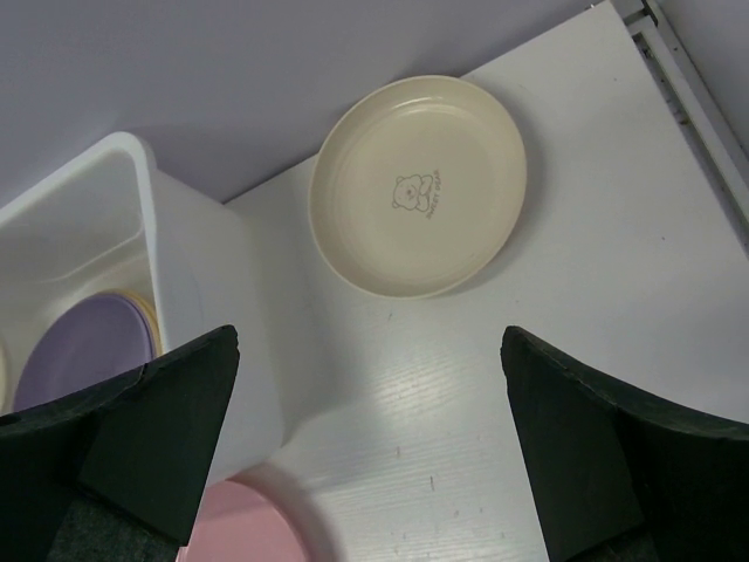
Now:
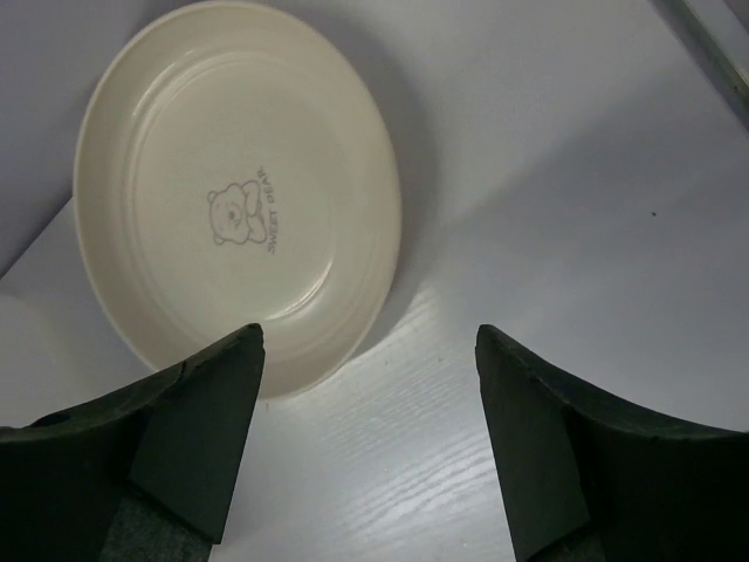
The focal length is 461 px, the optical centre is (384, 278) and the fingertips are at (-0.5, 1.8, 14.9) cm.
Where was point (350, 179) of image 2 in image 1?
[492, 186]
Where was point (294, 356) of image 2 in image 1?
[422, 282]
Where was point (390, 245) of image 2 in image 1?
[508, 224]
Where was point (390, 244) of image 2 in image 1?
[508, 223]
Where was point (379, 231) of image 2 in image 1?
[503, 216]
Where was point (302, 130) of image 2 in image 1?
[470, 154]
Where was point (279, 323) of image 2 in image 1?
[416, 262]
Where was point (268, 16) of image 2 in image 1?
[470, 90]
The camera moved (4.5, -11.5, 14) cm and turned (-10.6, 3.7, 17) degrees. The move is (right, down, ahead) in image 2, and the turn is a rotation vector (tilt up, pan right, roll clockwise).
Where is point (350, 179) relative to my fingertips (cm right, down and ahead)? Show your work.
Same point in image 1: (492, 186)
Lens distortion: small
Without the rotation = (492, 186) rotated by (10.6, -3.7, -17) degrees = (421, 70)
Disparity in y = 70 - 179 = -109 px
Pixels from centre = 70 - 278 = -208 px
Depth = (focal length * move down - pixels from centre * move ahead) / disparity = (461 * (-11.5) - (-208) * 14) / (-109) = (-5301.5 - (-2912)) / (-109) = -2389.5 / (-109) = 21.9 cm
Right of the camera = (x - centre x) * depth / focal length = (350 - 384) * 21.9 / 461 = -1.6 cm
Down from the camera = (y - centre y) * depth / focal length = (179 - 278) * 21.9 / 461 = -4.7 cm
Offset = (right, down, depth) - fingertips = (-1.6, -4.7, 21.9) - (-0.5, 1.8, 14.9) = (-1.1, -6.5, 7.0) cm
Is that point where the fingertips would close? no
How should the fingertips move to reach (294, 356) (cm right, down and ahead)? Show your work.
Same point in image 1: (422, 282)
Lens distortion: small
Without the rotation = (422, 282) rotated by (10.6, -3.7, -17) degrees = (380, 190)
Disparity in y = 190 - 356 = -166 px
Pixels from centre = 190 - 278 = -88 px
Depth = (focal length * move down - pixels from centre * move ahead) / disparity = (461 * (-11.5) - (-88) * 14) / (-166) = (-5301.5 - (-1232)) / (-166) = -4069.5 / (-166) = 24.5 cm
Right of the camera = (x - centre x) * depth / focal length = (294 - 384) * 24.5 / 461 = -4.8 cm
Down from the camera = (y - centre y) * depth / focal length = (356 - 278) * 24.5 / 461 = 4.1 cm
Offset = (right, down, depth) - fingertips = (-4.8, 4.1, 24.5) - (-0.5, 1.8, 14.9) = (-4.3, 2.3, 9.6) cm
Is that point where the fingertips would close? no
